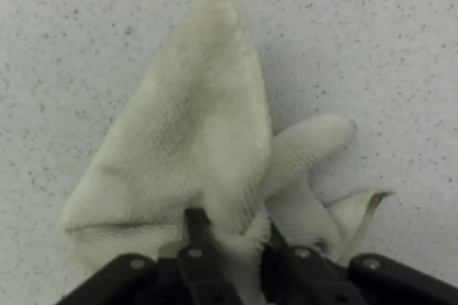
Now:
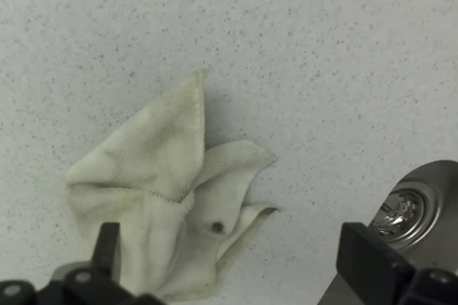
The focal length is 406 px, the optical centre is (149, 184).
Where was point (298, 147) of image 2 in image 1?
[411, 96]
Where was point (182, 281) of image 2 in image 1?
out of view
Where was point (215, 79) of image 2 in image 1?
[261, 11]
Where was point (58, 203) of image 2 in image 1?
[58, 261]
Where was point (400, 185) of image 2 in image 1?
out of view
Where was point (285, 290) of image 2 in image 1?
out of view
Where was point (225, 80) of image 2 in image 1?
[277, 10]
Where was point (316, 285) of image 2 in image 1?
out of view
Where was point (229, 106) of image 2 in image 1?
[292, 52]
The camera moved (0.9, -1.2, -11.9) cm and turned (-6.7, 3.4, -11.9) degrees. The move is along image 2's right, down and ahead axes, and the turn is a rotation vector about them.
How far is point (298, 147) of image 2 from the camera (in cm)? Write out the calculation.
Same point in image 1: (411, 96)
Lens distortion: small
Without the rotation = (411, 96) rotated by (6.7, -3.4, 11.9) degrees = (401, 103)
Disparity in x = 401 - 298 = 103 px
Pixels from centre = 401 - 149 = 252 px
Depth = (focal length * move right - pixels from centre * move ahead) / disparity = (406 * 0.9 - 252 * (-11.9)) / 103 = (365.4 - (-2998.8)) / 103 = 3364.2 / 103 = 32.7 cm
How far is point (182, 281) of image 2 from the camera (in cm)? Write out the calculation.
Same point in image 1: out of view, so can't triangulate
Estimated depth ~ 37.1 cm
